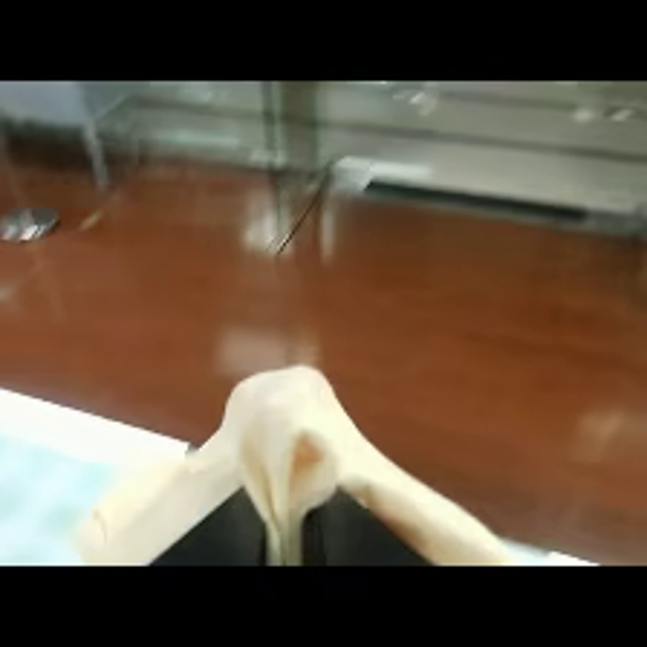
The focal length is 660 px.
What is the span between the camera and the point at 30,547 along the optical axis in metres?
0.756
